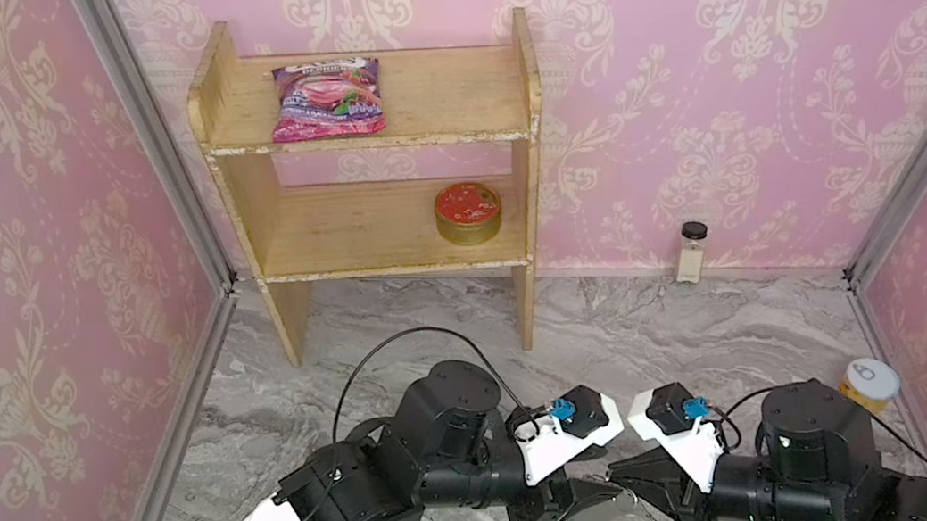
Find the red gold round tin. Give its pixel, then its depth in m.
(467, 215), 0.965 m
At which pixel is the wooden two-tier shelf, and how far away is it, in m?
(296, 236), 0.990 m
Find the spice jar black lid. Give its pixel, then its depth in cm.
(692, 233), 117.3 cm
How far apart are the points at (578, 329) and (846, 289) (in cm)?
52.4
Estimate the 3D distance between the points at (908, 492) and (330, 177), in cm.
95.0
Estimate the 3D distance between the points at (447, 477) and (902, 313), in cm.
97.9
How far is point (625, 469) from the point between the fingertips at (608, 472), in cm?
2.2
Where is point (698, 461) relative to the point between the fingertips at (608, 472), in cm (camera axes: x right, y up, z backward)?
6.6, 2.2, 6.2
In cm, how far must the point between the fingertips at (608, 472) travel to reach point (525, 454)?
10.7
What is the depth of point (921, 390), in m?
1.094
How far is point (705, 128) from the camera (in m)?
1.042
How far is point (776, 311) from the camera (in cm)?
118.0
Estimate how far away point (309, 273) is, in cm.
94.9
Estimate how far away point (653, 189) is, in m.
1.127
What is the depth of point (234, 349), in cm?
113.1
